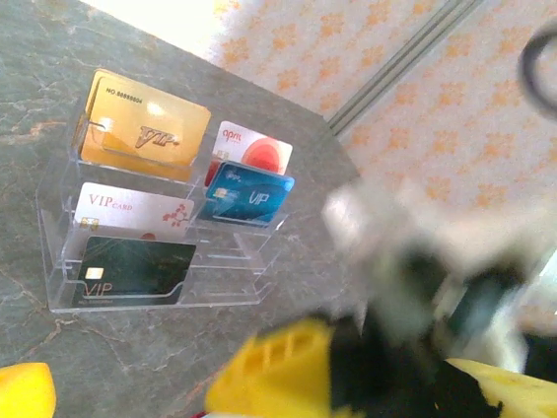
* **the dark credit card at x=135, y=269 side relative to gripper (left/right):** left
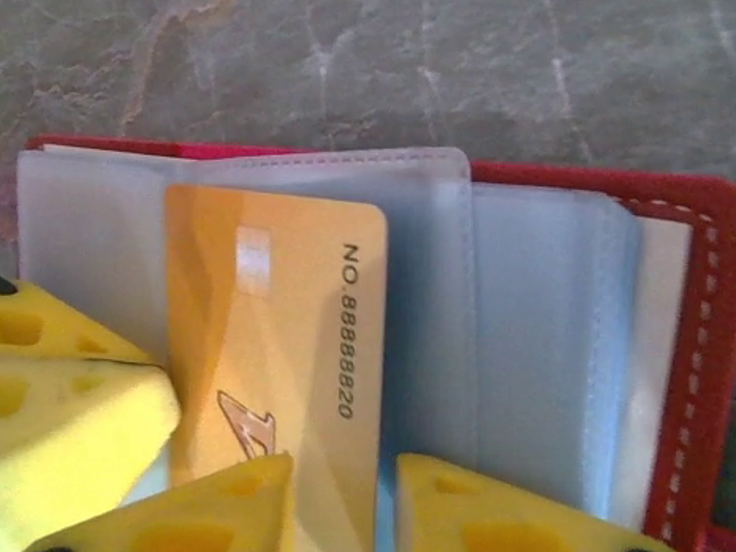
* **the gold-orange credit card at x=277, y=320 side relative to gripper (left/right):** left
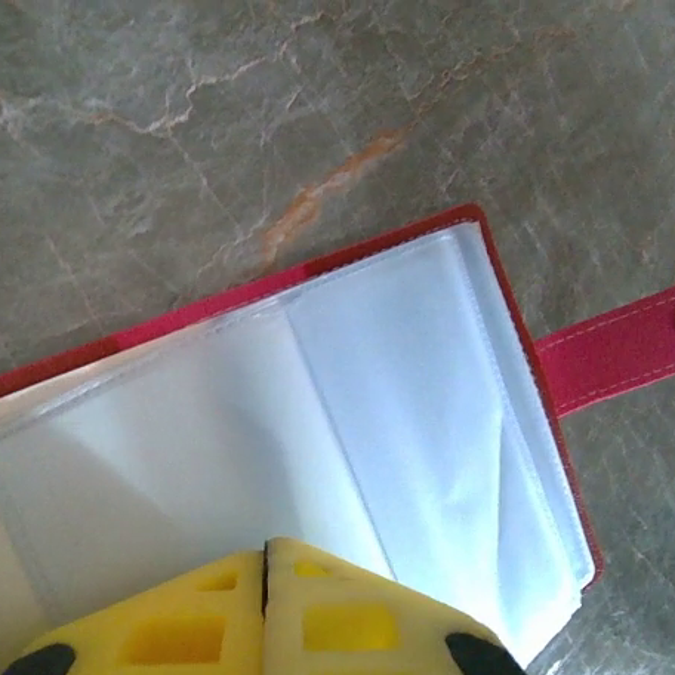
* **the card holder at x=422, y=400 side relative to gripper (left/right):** right
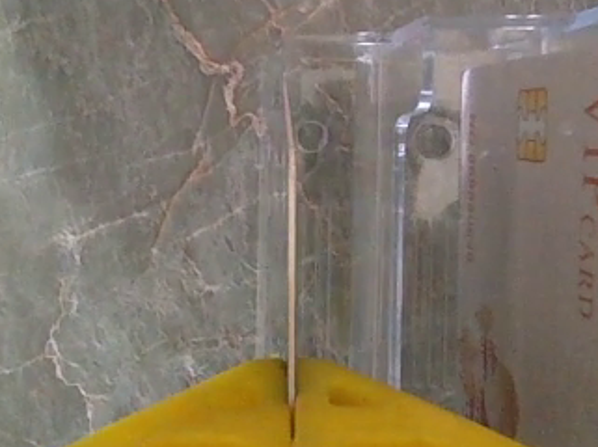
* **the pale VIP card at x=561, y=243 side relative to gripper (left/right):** right
